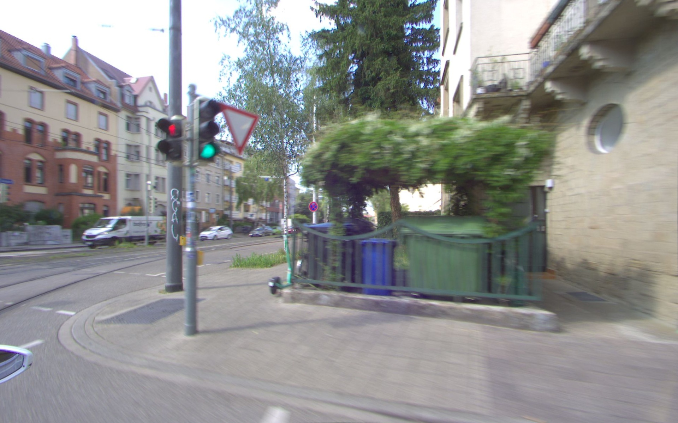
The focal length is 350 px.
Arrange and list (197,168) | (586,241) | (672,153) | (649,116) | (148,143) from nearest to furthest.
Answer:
(197,168) → (672,153) → (649,116) → (586,241) → (148,143)

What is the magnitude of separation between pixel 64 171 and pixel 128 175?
6.48 metres

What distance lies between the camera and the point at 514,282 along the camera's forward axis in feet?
16.5

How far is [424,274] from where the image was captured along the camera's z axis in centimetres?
543

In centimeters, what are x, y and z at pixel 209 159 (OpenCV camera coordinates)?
(-175, -76, 470)

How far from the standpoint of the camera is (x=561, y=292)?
287 inches

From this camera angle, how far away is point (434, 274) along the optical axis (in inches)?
212

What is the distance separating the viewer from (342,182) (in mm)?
6051

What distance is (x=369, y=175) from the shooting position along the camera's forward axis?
229 inches

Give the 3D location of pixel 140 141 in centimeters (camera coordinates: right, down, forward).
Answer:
(-2469, -911, 4295)

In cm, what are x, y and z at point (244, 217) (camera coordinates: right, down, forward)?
(-1993, -16, 7265)

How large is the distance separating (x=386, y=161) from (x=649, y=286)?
179 inches

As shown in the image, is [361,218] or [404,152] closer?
[404,152]

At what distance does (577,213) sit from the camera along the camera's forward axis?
7.76m

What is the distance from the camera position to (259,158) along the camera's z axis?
14.0 metres

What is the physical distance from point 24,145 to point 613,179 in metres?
41.3

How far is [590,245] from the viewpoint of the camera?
23.6 feet

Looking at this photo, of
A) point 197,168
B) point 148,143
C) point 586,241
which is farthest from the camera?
point 148,143

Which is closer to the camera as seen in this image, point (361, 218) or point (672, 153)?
point (672, 153)

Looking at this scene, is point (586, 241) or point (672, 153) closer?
point (672, 153)

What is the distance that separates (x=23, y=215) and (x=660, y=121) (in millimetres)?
38528

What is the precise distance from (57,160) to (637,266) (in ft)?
141

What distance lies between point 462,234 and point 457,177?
84cm
